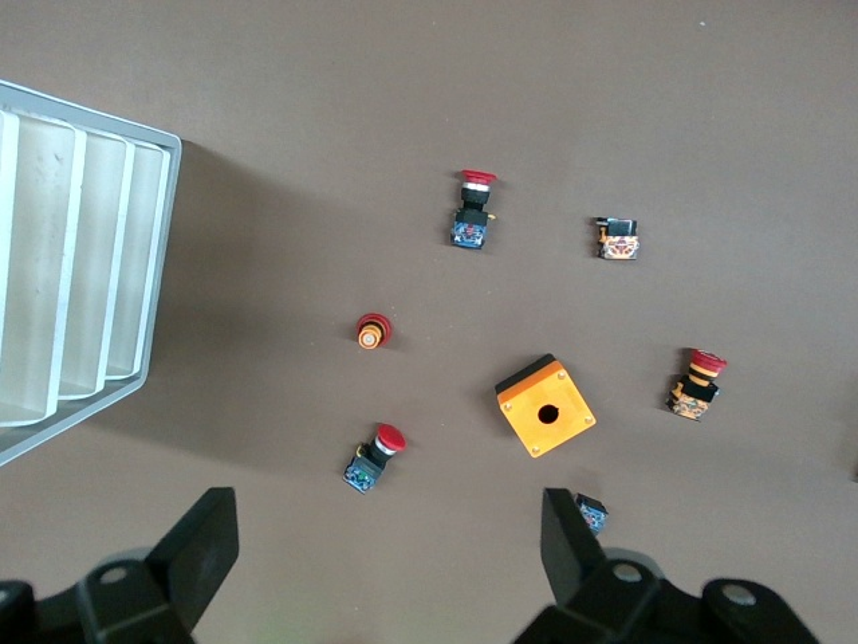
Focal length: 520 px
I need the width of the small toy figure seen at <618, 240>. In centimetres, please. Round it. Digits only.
4

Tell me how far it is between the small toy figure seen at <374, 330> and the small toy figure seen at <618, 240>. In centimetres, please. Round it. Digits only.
27

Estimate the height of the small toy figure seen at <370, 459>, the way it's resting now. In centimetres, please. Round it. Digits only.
3

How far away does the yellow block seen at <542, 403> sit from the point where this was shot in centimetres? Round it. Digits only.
54

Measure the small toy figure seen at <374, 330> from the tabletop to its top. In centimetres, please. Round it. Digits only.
4

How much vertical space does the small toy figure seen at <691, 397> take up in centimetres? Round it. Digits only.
3

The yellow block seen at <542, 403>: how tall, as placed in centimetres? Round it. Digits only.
6

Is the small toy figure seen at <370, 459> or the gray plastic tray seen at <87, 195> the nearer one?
gray plastic tray

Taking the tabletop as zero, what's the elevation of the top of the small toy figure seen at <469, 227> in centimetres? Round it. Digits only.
3

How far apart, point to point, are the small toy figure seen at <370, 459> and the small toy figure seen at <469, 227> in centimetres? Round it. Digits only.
28

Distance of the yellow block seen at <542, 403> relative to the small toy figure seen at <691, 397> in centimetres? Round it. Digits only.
18

